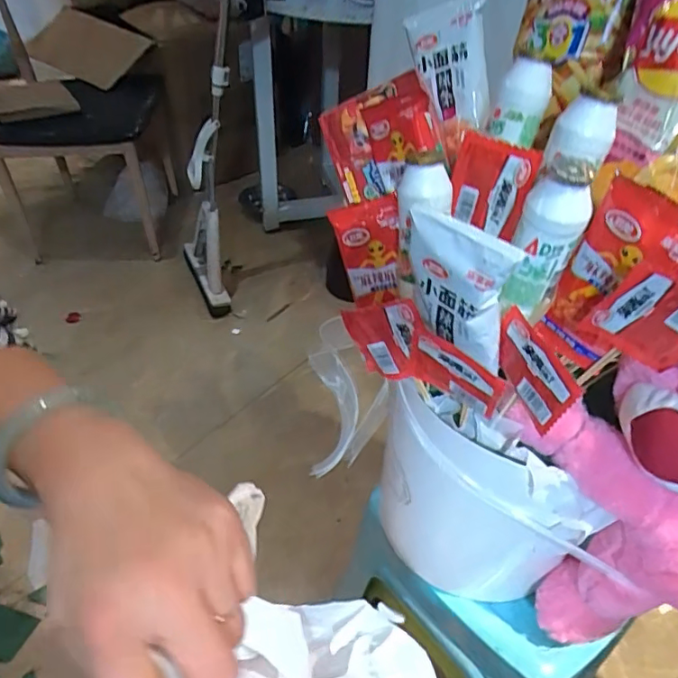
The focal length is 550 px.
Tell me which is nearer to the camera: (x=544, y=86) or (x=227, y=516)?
(x=227, y=516)

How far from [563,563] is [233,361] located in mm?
1073

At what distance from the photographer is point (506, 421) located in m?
0.410

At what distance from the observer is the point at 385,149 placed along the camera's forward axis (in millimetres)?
440

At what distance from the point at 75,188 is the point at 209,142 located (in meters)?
1.035

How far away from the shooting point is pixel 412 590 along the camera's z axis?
24.44 inches

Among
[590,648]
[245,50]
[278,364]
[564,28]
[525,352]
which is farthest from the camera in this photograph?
[245,50]

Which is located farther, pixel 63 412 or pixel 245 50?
pixel 245 50

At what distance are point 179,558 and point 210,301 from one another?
1.350 meters

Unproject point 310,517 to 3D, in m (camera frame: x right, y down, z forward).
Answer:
(-0.060, 0.375, 1.159)

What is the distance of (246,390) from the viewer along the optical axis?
1374 millimetres

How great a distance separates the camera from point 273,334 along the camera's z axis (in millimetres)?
1488

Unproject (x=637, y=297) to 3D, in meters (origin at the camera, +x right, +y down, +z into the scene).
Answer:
(0.173, -0.024, 0.318)

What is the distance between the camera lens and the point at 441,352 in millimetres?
363

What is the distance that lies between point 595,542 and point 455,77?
1.311 ft

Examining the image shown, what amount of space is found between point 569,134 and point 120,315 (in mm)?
1417

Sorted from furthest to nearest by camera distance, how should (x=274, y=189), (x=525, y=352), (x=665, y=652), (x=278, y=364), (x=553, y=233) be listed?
(x=274, y=189)
(x=278, y=364)
(x=665, y=652)
(x=525, y=352)
(x=553, y=233)

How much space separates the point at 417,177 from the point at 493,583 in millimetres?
420

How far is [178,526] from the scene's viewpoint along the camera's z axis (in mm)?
215

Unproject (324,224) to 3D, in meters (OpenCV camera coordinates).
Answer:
(-0.047, -0.358, 1.728)

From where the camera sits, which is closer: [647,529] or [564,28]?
[647,529]

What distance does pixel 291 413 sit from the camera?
130.5 cm

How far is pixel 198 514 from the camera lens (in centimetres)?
22.2
